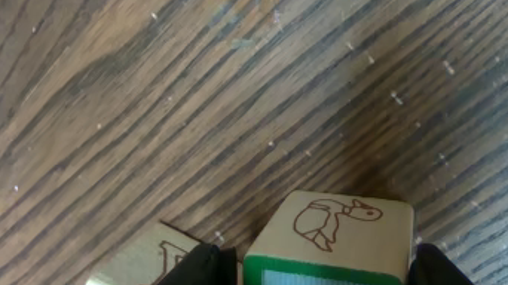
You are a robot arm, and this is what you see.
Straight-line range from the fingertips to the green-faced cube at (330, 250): 1 centimetre.
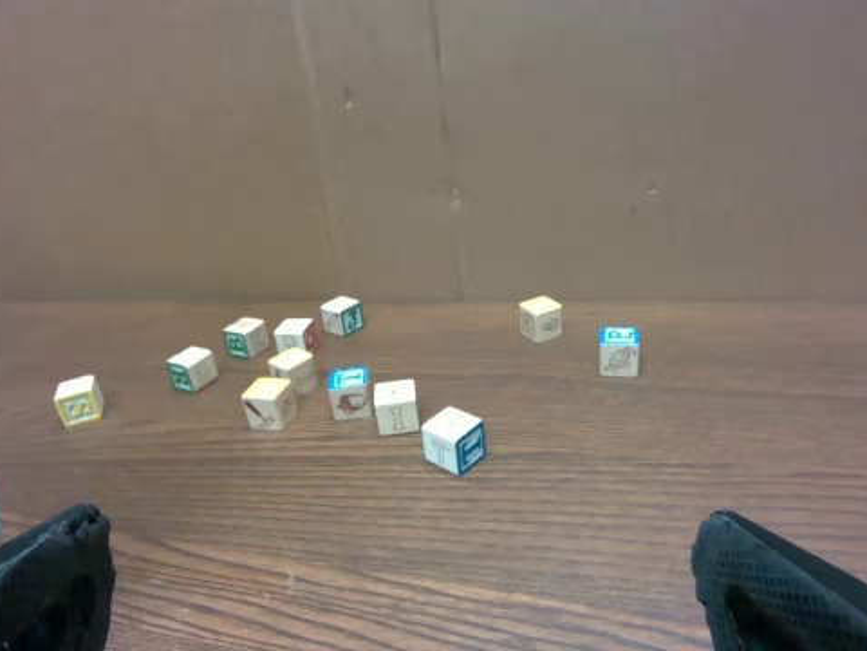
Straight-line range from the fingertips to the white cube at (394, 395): 34 centimetres.
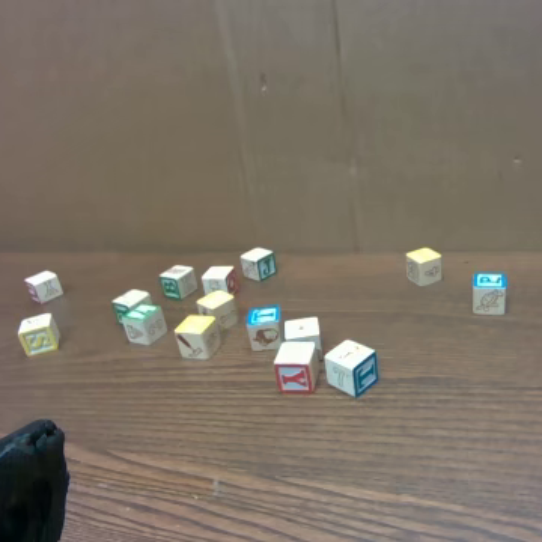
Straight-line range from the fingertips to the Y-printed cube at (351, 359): 29 centimetres.
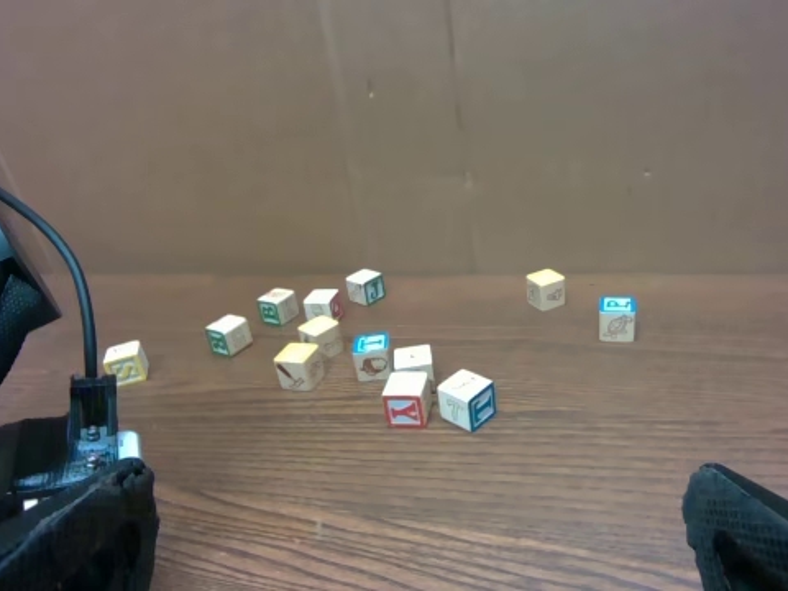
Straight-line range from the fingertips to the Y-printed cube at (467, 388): 30 centimetres.
